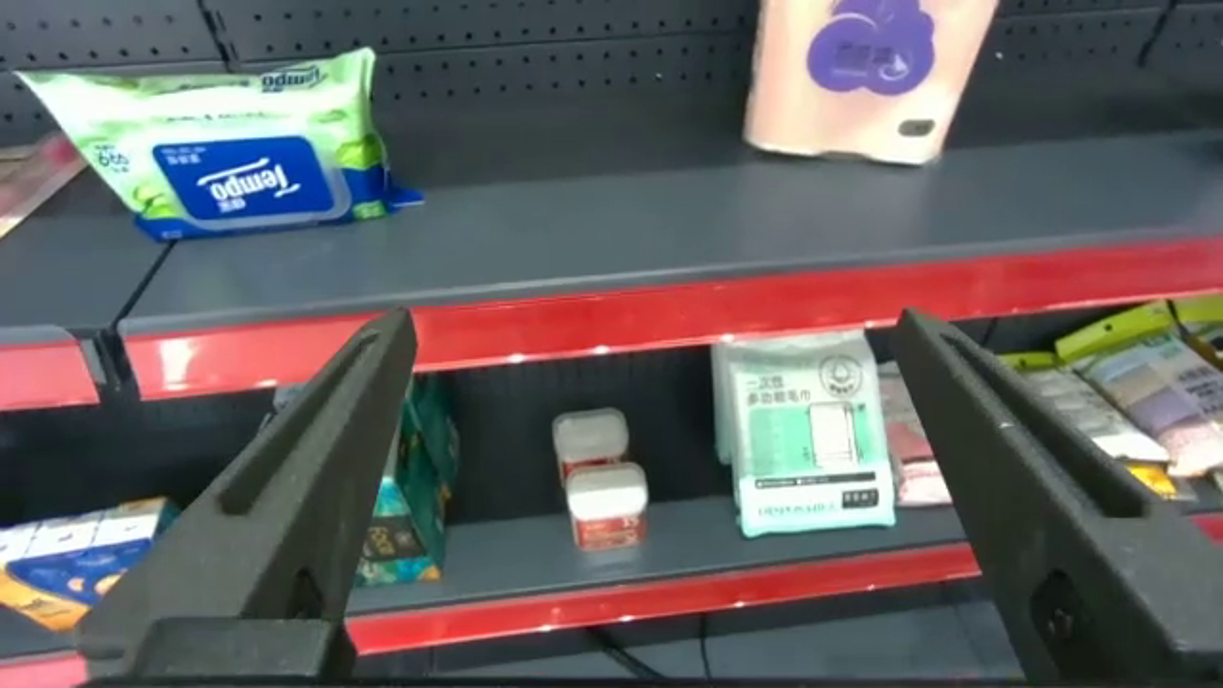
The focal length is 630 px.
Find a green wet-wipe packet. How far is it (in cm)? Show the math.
Location: (232, 142)
Endpoints: (214, 73), (225, 232)
Span in pixels = √((225 - 214)² + (232 - 73)²) = 159 px
True span ≈ 11.0 cm
Distance from the camera = focal length · true span / span in pixels = 630 · 11.0 / 159 = 43.6 cm
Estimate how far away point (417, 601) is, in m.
0.685
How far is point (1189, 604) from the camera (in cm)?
6.6
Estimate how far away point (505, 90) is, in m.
0.615
